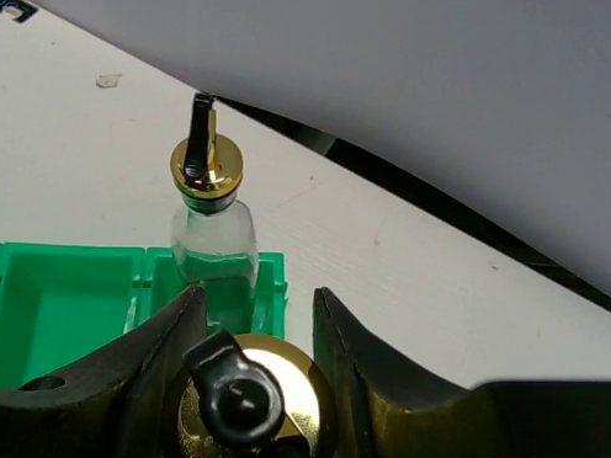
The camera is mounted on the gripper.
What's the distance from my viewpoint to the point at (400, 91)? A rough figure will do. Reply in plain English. In this image, the depth of the point at (400, 91) is roughly 51 cm.
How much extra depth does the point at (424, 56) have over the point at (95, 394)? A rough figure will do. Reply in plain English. With the point at (95, 394) set to zero depth, the point at (424, 56) sits at 39 cm.
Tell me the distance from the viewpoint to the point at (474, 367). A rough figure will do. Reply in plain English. The estimated depth of the point at (474, 367) from the camera is 48 cm.
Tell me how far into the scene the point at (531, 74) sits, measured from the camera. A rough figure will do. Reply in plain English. In camera coordinates, the point at (531, 74) has a depth of 42 cm.
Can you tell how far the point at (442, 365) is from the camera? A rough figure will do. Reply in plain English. The depth of the point at (442, 365) is 48 cm.
